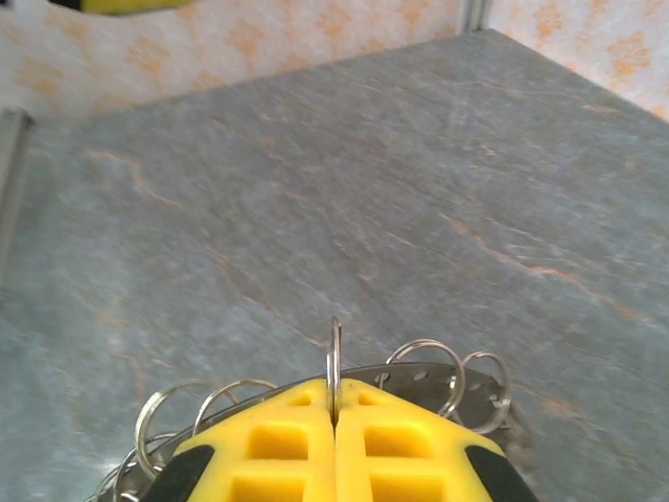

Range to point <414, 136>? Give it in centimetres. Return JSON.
{"value_cm": 47}
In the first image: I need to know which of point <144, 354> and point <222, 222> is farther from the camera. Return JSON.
{"value": "point <222, 222>"}
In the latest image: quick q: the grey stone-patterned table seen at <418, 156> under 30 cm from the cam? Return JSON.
{"value": false}
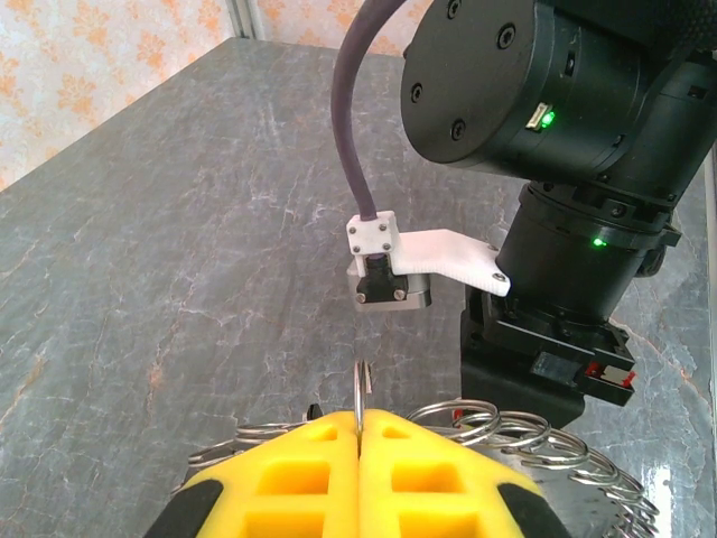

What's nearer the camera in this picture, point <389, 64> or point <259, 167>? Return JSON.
{"value": "point <259, 167>"}
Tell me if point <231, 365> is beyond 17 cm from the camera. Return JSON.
{"value": true}
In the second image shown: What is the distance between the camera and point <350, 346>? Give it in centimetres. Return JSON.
{"value_cm": 33}
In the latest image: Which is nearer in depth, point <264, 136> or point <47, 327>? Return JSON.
{"value": "point <47, 327>"}
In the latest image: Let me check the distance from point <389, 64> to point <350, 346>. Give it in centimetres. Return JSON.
{"value_cm": 48}
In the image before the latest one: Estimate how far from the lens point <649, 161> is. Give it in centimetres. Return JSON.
{"value_cm": 42}
